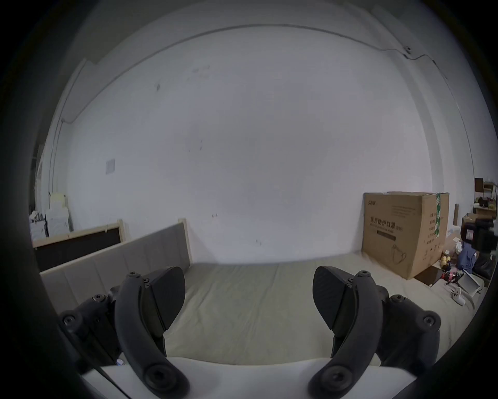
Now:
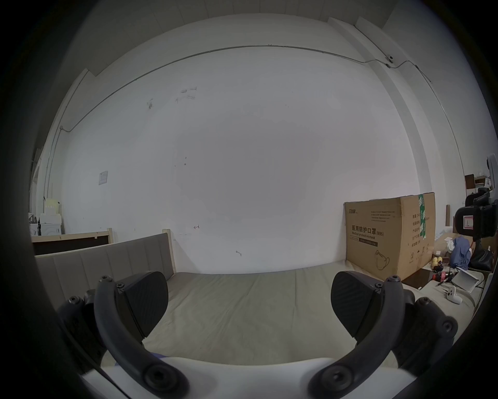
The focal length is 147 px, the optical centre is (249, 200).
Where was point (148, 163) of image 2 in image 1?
[159, 148]
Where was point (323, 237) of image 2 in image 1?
[342, 227]
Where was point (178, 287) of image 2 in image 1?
[198, 281]
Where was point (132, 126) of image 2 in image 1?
[139, 111]
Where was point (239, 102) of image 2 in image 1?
[257, 84]
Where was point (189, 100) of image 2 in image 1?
[201, 81]
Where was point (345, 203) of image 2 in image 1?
[364, 194]
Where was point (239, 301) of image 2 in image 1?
[264, 295]
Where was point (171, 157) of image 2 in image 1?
[185, 141]
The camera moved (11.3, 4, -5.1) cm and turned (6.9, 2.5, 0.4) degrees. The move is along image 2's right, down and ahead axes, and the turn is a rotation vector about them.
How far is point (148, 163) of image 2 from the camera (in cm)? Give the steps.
Same point in image 1: (159, 148)
Lens distortion: too large to triangulate
Depth ≈ 121.7 cm
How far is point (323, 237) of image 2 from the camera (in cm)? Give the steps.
Same point in image 1: (342, 227)
Lens distortion: too large to triangulate
Depth ≈ 109.5 cm
